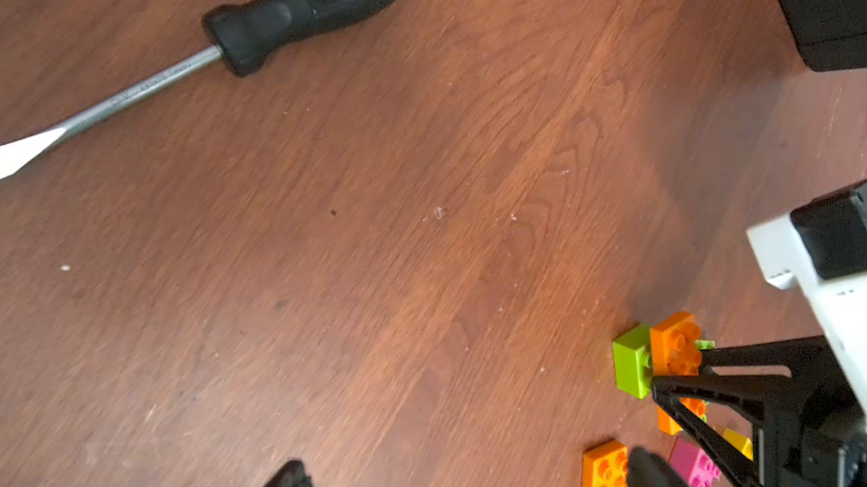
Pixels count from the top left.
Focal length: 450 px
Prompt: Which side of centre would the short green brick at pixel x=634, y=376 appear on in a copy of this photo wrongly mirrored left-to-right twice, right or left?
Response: Right.

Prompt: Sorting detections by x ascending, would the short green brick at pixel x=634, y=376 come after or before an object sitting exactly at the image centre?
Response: After.

